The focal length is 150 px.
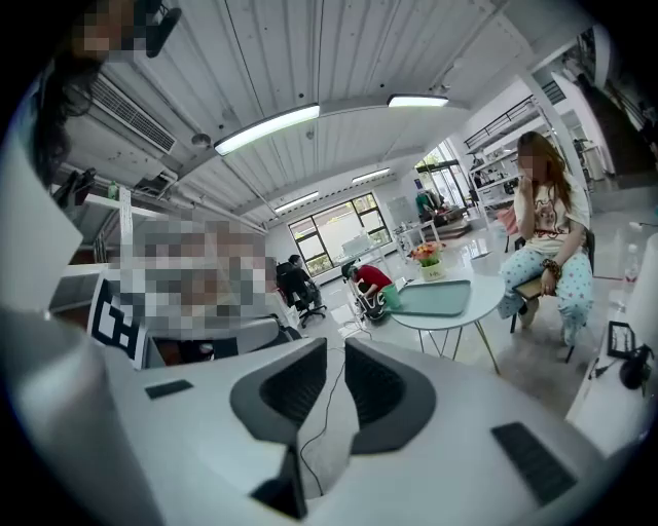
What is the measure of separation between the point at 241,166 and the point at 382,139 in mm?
2945

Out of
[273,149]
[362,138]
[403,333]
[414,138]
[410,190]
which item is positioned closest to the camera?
[403,333]

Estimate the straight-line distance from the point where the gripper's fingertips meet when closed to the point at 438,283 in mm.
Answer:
707

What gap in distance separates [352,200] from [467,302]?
188.46 inches

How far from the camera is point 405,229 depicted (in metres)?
3.10

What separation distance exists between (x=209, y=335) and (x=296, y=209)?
5000mm

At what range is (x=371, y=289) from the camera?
200.2 cm

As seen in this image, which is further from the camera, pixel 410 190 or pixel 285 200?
pixel 410 190

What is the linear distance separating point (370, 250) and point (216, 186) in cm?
290.2

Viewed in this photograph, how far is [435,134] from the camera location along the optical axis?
9.552 ft

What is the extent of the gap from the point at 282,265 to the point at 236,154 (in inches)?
73.33

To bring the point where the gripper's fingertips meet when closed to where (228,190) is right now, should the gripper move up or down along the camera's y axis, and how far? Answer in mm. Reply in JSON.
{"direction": "up", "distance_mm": 1412}

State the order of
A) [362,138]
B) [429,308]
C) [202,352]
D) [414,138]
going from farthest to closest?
[414,138], [362,138], [429,308], [202,352]

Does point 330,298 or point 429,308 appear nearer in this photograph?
point 429,308

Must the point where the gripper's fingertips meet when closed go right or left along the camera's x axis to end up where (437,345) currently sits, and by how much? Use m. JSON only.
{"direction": "right", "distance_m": 0.837}

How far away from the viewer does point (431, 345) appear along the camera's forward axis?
103.5cm

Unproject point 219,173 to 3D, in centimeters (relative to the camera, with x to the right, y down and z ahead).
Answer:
(-179.1, -139.8, 193.7)

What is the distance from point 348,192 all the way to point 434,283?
4665 millimetres

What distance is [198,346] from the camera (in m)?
0.10

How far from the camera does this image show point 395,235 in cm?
332.9

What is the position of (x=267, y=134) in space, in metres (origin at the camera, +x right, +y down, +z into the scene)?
(-0.718, -1.406, 1.355)

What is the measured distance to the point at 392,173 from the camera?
4.67 m

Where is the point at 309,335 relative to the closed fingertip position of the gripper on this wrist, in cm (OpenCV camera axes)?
(-33.1, 103.0, 203.1)

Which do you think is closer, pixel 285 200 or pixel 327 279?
pixel 285 200

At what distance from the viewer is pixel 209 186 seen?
207.2 centimetres

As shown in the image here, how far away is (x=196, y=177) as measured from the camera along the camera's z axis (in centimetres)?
171.6

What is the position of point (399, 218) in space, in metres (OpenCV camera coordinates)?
(2.197, -1.436, 4.829)
